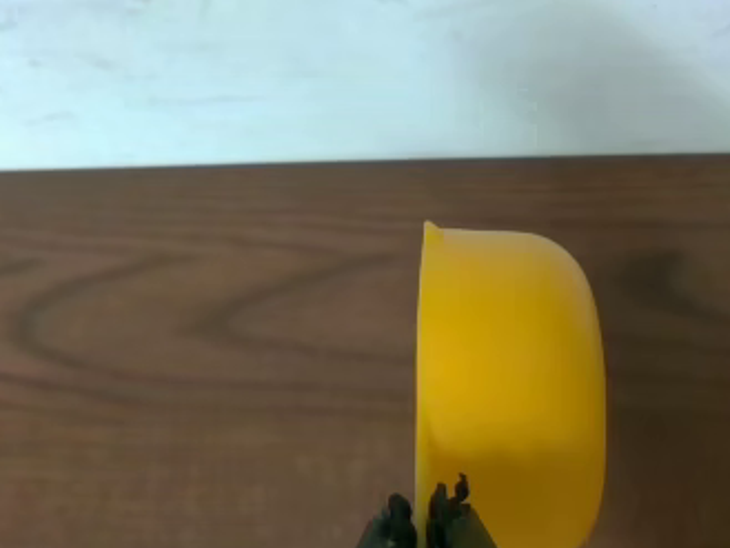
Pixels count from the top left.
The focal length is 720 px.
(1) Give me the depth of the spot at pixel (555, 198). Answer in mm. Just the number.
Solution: 399
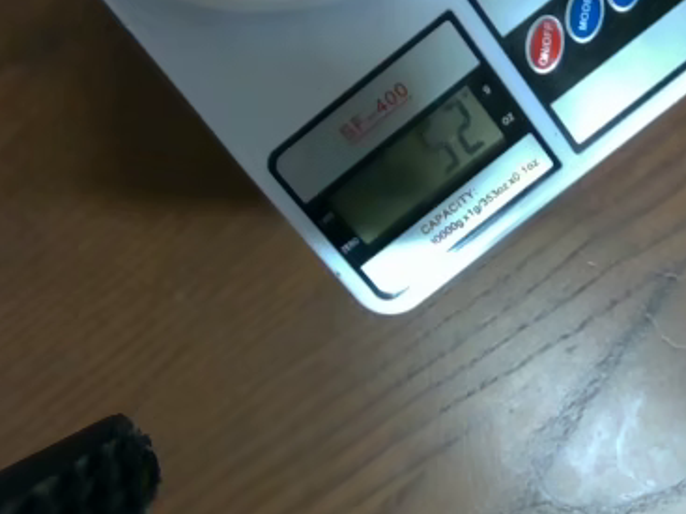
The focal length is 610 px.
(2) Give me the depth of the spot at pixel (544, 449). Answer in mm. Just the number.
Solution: 204
